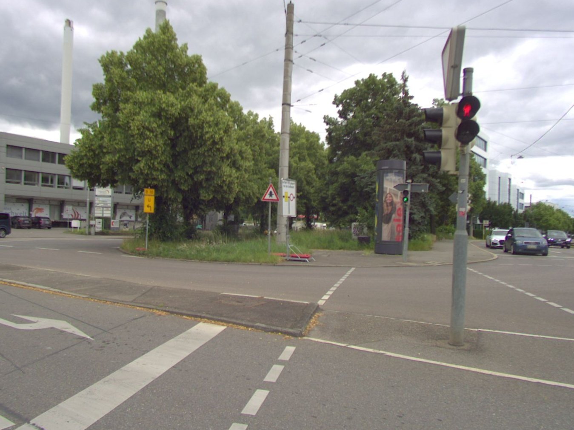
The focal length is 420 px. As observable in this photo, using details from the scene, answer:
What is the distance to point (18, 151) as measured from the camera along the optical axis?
55.2 m

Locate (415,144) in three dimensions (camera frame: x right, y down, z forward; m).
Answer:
(8.49, -4.55, 29.41)

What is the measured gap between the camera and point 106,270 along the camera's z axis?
46.3 ft

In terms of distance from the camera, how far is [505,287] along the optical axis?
11.5m

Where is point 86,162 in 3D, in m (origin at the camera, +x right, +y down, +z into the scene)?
(-11.92, -3.04, 24.06)

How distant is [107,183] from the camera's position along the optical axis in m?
27.7

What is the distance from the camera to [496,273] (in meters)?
15.2

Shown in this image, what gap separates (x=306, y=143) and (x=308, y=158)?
11.2 ft

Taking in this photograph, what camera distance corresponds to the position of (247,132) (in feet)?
134

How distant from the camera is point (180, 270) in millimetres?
15075

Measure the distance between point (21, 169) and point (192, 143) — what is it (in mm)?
44279

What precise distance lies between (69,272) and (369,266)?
11.4 meters

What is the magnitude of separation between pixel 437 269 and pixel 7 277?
14.6 meters

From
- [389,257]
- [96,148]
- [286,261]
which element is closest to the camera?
[286,261]

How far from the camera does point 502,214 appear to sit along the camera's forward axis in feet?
273

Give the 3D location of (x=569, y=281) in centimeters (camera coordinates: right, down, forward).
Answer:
(788, 182, 1293)

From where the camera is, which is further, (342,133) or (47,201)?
(47,201)

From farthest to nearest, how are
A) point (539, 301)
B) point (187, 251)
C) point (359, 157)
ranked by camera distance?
point (359, 157) > point (187, 251) > point (539, 301)

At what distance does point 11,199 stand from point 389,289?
6122 centimetres

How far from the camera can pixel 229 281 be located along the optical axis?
39.1 feet

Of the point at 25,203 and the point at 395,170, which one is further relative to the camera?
the point at 25,203

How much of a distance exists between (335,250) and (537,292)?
18261mm

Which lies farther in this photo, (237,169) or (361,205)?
(361,205)
